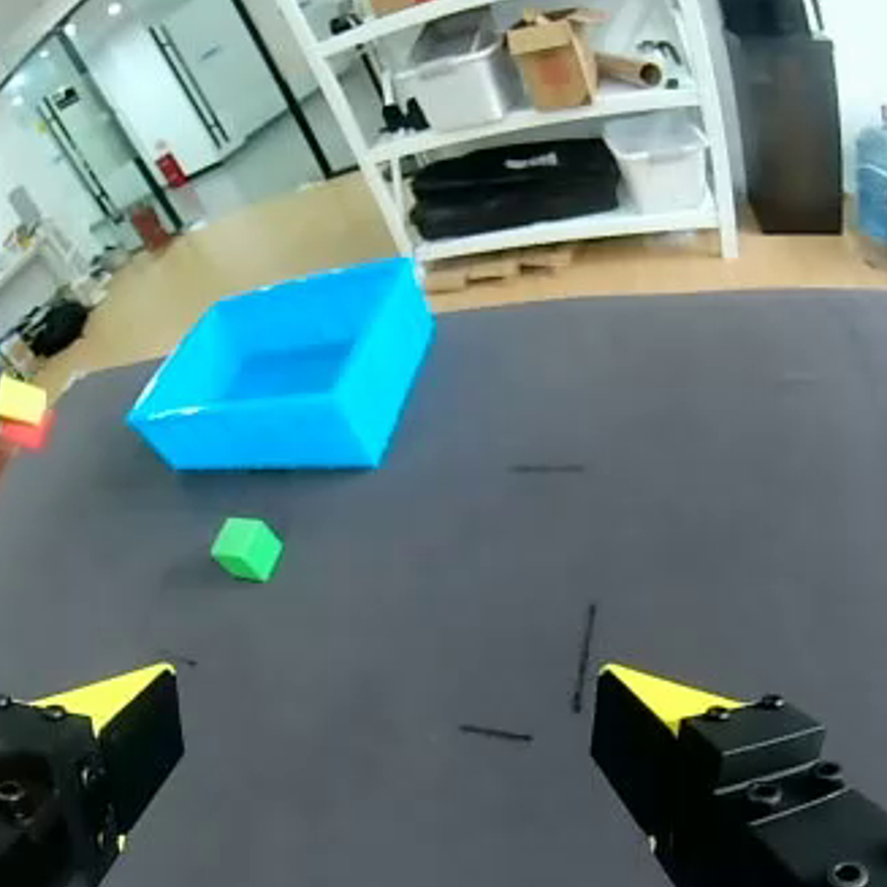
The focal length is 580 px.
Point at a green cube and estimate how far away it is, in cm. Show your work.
Position in the image: (248, 546)
Endpoints: (218, 535), (277, 564)
Span in the image = √((277 - 218)² + (564 - 535)²) = 66 px
Actual span ≈ 4.5 cm
Distance = focal length · actual span / span in the image = 580 · 4.5 / 66 = 39.5 cm
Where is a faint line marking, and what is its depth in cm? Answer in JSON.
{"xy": [587, 655], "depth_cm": 26.2}
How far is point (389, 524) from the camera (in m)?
0.368
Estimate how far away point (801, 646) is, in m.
0.215
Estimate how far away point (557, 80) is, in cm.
125.3
